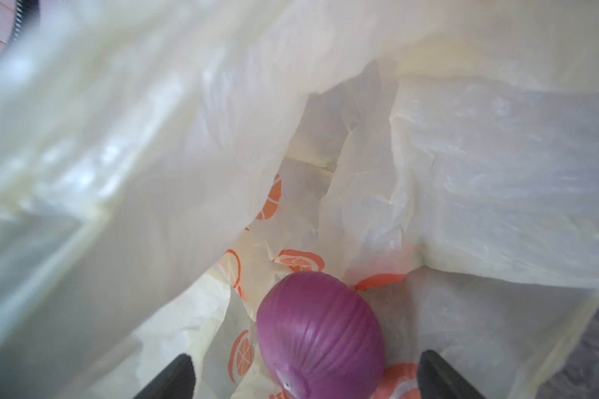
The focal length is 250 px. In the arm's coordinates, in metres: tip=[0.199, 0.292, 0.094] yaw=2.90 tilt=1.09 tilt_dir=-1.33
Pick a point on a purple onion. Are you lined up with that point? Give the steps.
Purple onion: at (322, 313)
Going straight down, the gripper lands at: (343, 362)
Offset right in the picture ≈ -0.005 m
Offset up in the picture ≈ 0.019 m
Picture right, in the arm's axes = (cos(yaw), sin(yaw)) = (cos(2.90), sin(2.90)) = (-0.971, 0.239)
Picture up, in the arm's axes = (-sin(yaw), cos(yaw)) = (-0.239, -0.971)
Move = offset right * picture right + offset up * picture up = -0.005 * (-0.971, 0.239) + 0.019 * (-0.239, -0.971) = (0.000, -0.020) m
Goal = tip + move = (0.199, 0.292) + (0.000, -0.020) = (0.199, 0.272) m
Length of the move = sqrt(0.000^2 + (-0.020)^2) = 0.02000 m
Lined up (within 0.02 m)? 0.02000 >= 0.02, so no
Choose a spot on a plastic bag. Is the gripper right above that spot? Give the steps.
Plastic bag: at (508, 176)
Going straight down, the gripper lands at: (343, 362)
Offset right in the picture ≈ 0.077 m
Offset up in the picture ≈ 0.053 m
Picture right, in the arm's axes = (cos(yaw), sin(yaw)) = (cos(2.90), sin(2.90)) = (-0.971, 0.239)
Picture up, in the arm's axes = (-sin(yaw), cos(yaw)) = (-0.239, -0.971)
Move = offset right * picture right + offset up * picture up = 0.077 * (-0.971, 0.239) + 0.053 * (-0.239, -0.971) = (-0.087, -0.033) m
Goal = tip + move = (0.199, 0.292) + (-0.087, -0.033) = (0.112, 0.259) m
Length of the move = sqrt((-0.087)^2 + (-0.033)^2) = 0.093 m
Lined up (within 0.02 m)? 0.093 >= 0.02, so no
